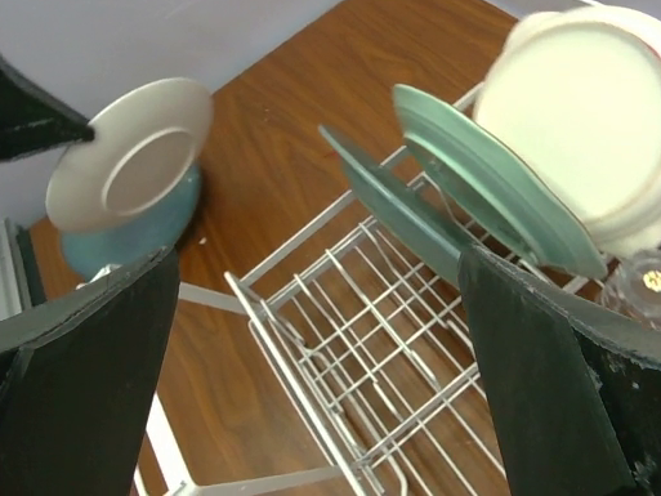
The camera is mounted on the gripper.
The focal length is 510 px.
(1) to reach the white plate at (110, 179) do the jaws go right? True or false?
Solution: False.
(2) Tool tip moves 200 millimetres along its heading. Still short of the teal plate at (473, 168) afterwards? True or false?
Solution: False.
(3) From the tips of the fingers, how far forward along the approach axis is the white plate at (110, 179) in mm? Roughly is fine. Say it as you would aloud.
Solution: Two hundred twenty-five millimetres.
